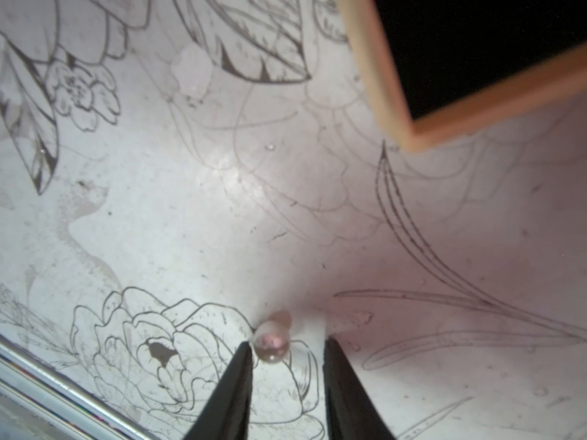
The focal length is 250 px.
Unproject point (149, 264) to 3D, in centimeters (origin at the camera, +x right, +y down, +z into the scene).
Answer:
(-5.7, 1.6, 9.6)

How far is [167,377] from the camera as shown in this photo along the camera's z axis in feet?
0.411

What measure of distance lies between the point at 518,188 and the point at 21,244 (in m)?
0.181

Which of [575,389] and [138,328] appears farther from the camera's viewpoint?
[138,328]

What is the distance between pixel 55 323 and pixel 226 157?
5.21 inches

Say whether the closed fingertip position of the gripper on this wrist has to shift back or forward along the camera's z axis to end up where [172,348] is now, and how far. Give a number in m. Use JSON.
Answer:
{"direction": "forward", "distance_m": 0.019}

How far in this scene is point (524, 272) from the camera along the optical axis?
0.072 meters

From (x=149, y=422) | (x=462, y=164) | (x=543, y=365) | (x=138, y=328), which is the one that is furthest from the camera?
(x=149, y=422)

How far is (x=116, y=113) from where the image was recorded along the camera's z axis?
7.4 cm

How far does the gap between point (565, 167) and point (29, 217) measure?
176mm

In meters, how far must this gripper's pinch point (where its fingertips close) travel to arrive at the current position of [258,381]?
0.030

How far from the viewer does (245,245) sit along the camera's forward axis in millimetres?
85

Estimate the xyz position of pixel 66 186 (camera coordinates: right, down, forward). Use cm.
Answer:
(-8.3, -1.2, 8.8)

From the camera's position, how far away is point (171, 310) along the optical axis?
10.5 centimetres

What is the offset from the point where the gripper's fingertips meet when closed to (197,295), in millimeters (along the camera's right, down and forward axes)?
(-37, -21, 2)

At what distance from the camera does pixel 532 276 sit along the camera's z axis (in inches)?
2.85

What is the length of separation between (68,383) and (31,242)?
0.098 m

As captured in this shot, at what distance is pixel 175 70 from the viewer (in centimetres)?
6.6

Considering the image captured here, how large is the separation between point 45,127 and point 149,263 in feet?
0.178

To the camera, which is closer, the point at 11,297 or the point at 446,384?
the point at 446,384

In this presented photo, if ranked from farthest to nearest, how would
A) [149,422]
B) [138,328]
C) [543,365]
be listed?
[149,422] > [138,328] > [543,365]

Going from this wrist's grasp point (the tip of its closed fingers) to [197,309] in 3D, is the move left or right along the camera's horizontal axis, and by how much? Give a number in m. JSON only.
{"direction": "left", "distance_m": 0.037}

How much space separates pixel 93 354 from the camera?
0.423 feet

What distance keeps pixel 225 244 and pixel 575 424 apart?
0.137 m

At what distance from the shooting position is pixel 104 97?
72 mm

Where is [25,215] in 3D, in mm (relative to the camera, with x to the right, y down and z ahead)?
(-109, -2, 97)
